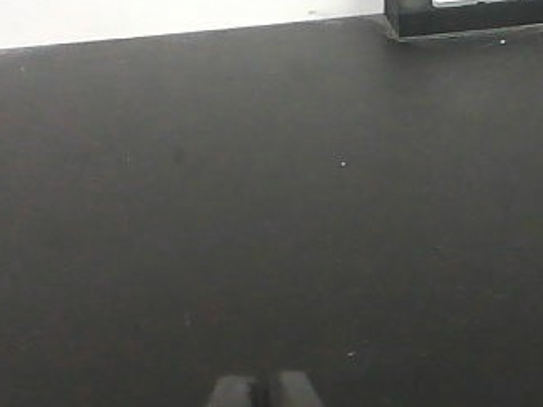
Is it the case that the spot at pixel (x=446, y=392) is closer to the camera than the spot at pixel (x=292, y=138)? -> Yes.
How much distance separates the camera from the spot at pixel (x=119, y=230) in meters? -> 0.48 meters.
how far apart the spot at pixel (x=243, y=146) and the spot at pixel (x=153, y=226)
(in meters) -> 0.12 meters.
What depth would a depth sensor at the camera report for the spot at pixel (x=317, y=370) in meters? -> 0.36 meters.
